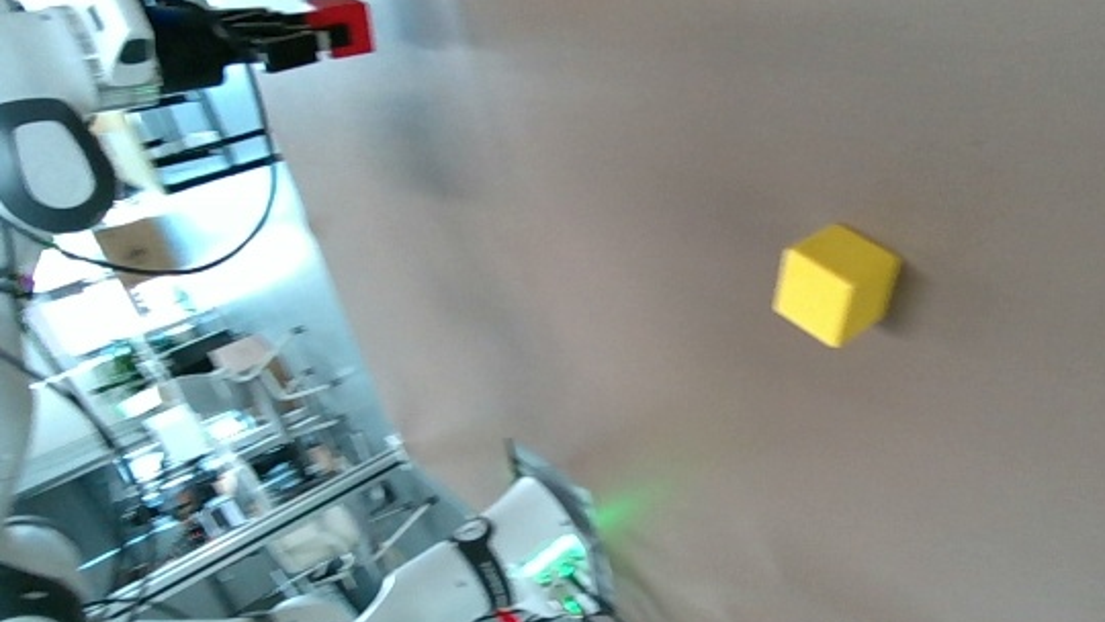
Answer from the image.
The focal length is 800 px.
The yellow cube is roughly 7.5 cm across.
The red block seen at (334, 9) and the yellow cube seen at (833, 275) are 57.0 cm apart.
